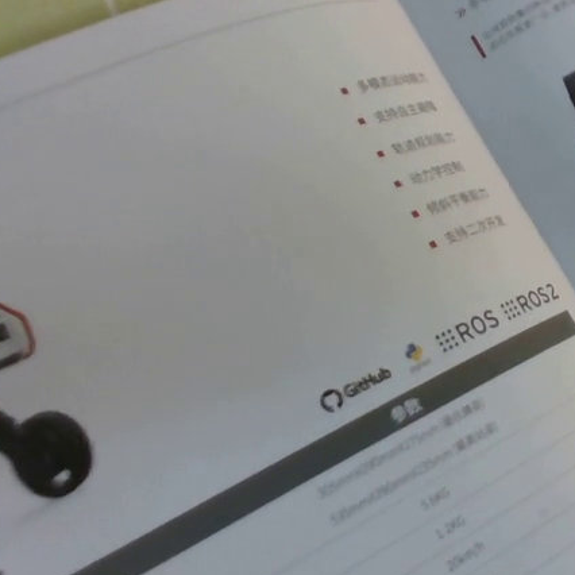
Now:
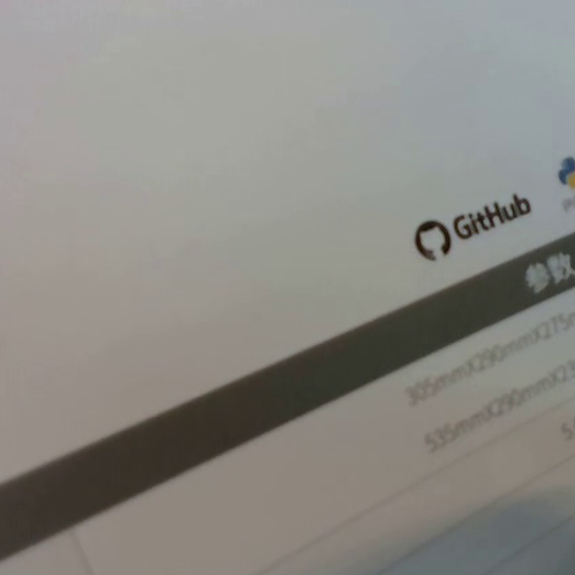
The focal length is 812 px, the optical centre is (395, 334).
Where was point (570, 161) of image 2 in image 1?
[411, 345]
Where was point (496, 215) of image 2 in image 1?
[369, 381]
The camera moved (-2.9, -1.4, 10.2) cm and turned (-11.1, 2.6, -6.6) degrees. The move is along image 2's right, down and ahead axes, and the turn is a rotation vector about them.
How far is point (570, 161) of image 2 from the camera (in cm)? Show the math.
Same point in image 1: (411, 345)
Lens distortion: small
Without the rotation = (411, 345) rotated by (11.1, -2.6, 6.6) degrees = (382, 186)
Parallax in x = 382 - 570 = -188 px
Pixels from centre = 382 - 395 = -13 px
Depth = (focal length · move right - pixels from centre · move ahead) / parallax = (812 · (-2.9) - (-13) · 10.2) / (-188) = (-2354.8 - (-132.6)) / (-188) = -2222.2 / (-188) = 11.8 cm
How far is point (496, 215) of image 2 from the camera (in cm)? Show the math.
Same point in image 1: (369, 381)
Lens distortion: small
Without the rotation = (369, 381) rotated by (11.1, -2.6, 6.6) degrees = (335, 218)
Parallax in x = 335 - 496 = -161 px
Pixels from centre = 335 - 395 = -60 px
Depth = (focal length · move right - pixels from centre · move ahead) / parallax = (812 · (-2.9) - (-60) · 10.2) / (-161) = (-2354.8 - (-612)) / (-161) = -1742.8 / (-161) = 10.8 cm
